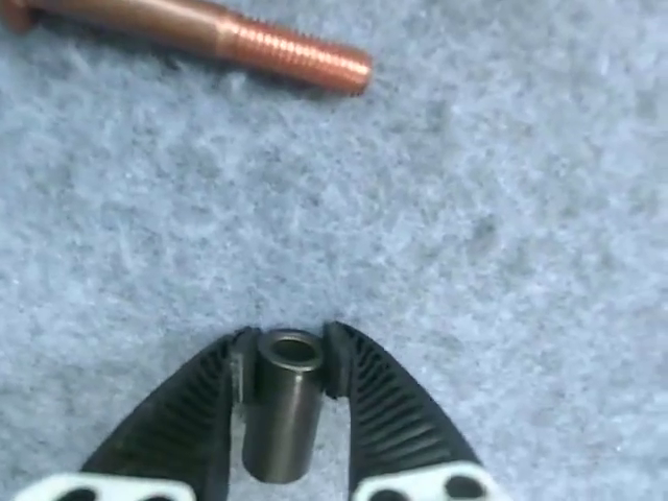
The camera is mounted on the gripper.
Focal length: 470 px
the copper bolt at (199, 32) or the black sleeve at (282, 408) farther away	the black sleeve
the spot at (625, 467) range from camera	5.4 inches
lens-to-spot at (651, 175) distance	4.2 inches
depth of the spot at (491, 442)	5.2 inches
